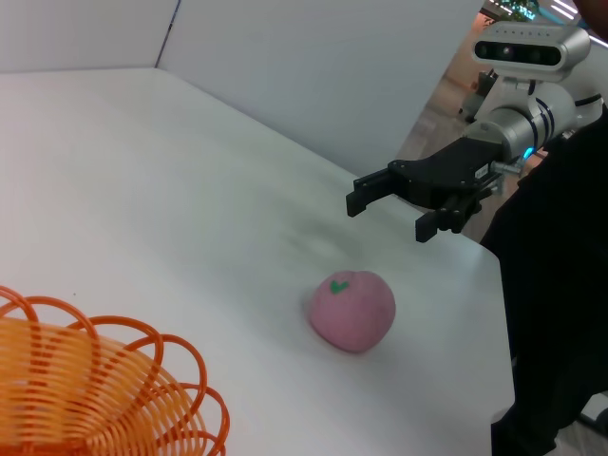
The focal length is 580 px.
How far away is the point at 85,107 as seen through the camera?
658 millimetres

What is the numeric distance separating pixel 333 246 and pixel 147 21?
1.549 ft

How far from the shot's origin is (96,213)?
0.47 meters

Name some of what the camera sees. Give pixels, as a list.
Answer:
- orange wire basket (86, 389)

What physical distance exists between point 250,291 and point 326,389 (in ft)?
0.36

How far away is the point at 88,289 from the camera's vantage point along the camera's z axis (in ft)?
1.27

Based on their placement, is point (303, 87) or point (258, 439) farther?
point (303, 87)

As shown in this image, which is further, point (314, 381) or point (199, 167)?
point (199, 167)

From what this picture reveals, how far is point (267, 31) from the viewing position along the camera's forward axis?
35.60 inches

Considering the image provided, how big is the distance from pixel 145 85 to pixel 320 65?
268 mm

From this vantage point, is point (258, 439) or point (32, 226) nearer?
point (258, 439)

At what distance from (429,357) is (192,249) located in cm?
22.9

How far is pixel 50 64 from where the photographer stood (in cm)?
70.1

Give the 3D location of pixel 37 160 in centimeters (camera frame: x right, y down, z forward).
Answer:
(-22.6, -6.1, 50.7)

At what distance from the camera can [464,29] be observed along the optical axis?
846 mm

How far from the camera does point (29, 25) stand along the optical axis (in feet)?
2.09

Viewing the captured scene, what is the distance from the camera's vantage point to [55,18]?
2.199 ft

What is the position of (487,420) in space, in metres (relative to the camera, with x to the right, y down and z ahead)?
(0.152, 0.152, 0.466)
